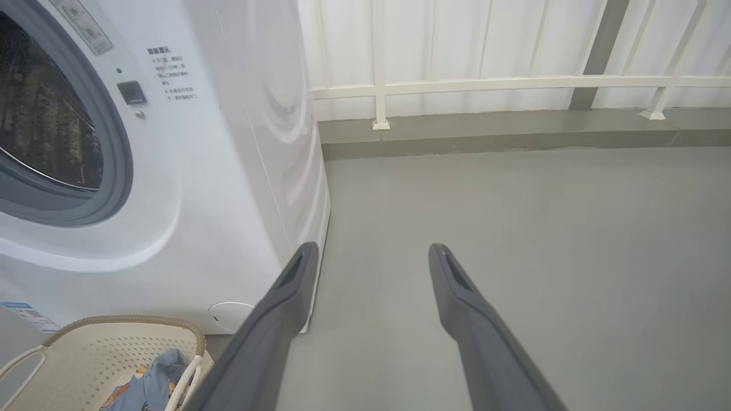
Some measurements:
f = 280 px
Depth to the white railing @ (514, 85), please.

It's about 40.1in away.

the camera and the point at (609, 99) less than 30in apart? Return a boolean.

false

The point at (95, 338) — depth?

Approximately 17.1in.

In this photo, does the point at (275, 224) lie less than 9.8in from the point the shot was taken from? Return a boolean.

false

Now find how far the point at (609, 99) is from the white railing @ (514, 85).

Around 18.3in.

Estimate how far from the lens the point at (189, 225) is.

Looks like 13.8in.

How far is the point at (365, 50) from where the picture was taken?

Depth: 38.7in.

